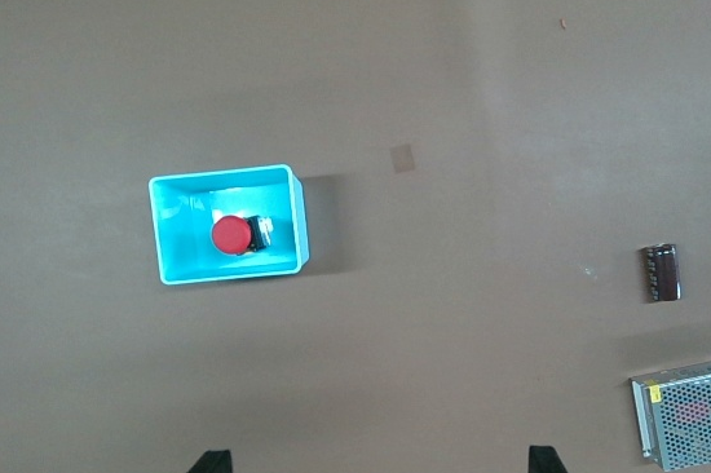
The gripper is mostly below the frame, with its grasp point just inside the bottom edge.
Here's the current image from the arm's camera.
Query: left or right to line up w/ the red button?
[A] left
[B] right
Result: A
Query: I need the approach-axis distance from the fingertips to the red button.
[A] 0.336 m
[B] 0.698 m
Result: A
